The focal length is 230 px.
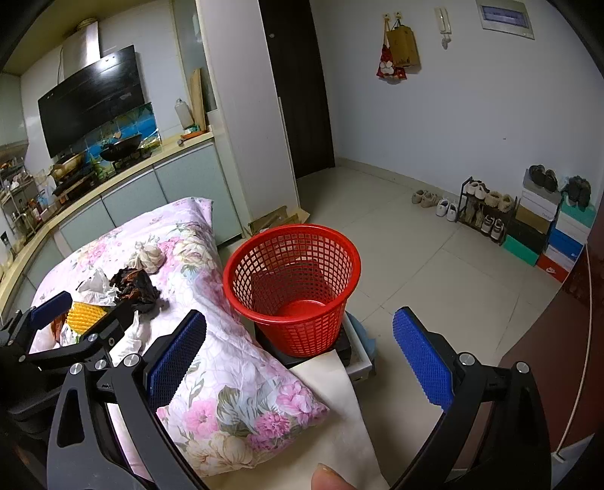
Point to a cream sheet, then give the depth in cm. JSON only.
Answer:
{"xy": [340, 415], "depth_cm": 25.5}

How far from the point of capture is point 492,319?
797 mm

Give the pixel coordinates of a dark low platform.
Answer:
(340, 347)

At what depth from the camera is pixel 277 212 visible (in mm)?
1344

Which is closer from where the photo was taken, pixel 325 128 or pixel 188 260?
pixel 188 260

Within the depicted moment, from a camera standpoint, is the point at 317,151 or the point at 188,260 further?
the point at 317,151

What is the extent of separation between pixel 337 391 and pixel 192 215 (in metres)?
0.488

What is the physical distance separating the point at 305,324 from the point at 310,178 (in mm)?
2193

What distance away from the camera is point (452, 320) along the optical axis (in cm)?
86.9

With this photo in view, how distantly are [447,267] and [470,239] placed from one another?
365mm

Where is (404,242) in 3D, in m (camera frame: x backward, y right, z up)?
(-1.338, 0.648, 0.034)

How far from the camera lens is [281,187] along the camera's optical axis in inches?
51.13

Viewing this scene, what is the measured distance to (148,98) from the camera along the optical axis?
3.892 feet

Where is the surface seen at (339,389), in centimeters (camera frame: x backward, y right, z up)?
(-29.7, 5.9, -21.1)

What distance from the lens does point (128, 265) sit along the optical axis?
323mm

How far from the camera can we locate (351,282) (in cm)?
30.3

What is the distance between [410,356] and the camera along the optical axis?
3.40 inches

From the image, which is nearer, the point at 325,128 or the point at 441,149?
the point at 441,149

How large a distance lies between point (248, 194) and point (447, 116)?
1516 mm

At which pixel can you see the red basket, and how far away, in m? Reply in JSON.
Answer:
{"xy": [293, 287], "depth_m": 0.493}
